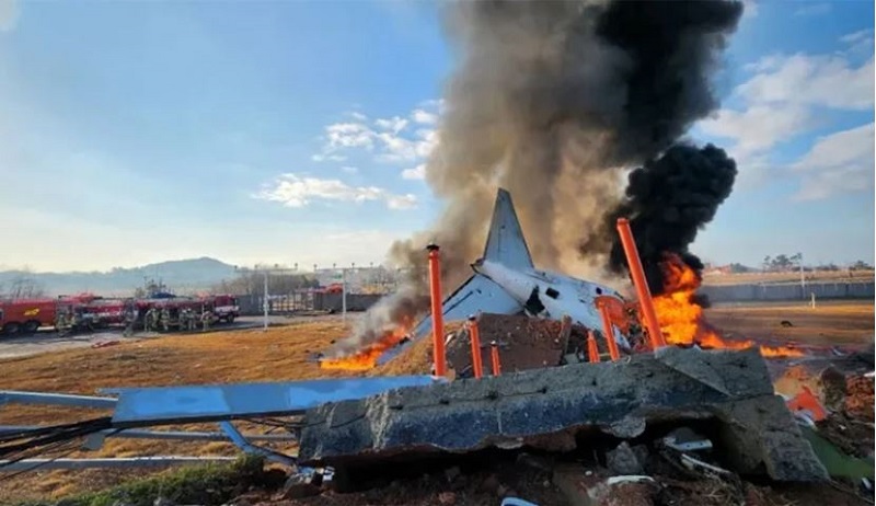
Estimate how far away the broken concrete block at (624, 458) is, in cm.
288.7
